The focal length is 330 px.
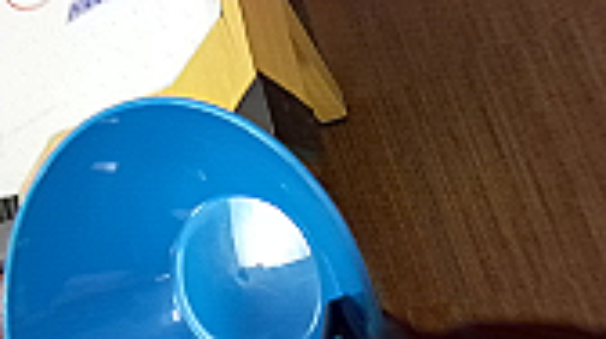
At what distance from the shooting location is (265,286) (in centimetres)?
17.3

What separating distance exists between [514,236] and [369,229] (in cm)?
36.9

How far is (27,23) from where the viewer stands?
0.318 metres

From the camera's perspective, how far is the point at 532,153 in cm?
83.5

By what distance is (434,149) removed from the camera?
0.908 metres

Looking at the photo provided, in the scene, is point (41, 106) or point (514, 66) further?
point (514, 66)

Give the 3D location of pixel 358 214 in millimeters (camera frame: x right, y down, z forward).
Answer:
(168, 135, 971)

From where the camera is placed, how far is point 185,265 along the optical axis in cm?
19.7

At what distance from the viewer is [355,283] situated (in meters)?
0.111

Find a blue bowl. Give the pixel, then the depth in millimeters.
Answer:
(182, 236), 198 millimeters

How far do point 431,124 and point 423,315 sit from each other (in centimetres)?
53.7

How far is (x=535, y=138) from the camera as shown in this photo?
83.2cm

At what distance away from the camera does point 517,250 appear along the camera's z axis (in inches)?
33.02

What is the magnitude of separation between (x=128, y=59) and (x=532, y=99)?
0.932 metres

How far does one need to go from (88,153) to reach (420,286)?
0.938m

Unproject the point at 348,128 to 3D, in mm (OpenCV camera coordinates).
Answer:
(139, -127, 992)

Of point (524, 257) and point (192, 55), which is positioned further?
point (524, 257)

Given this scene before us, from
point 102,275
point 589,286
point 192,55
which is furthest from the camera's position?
point 589,286
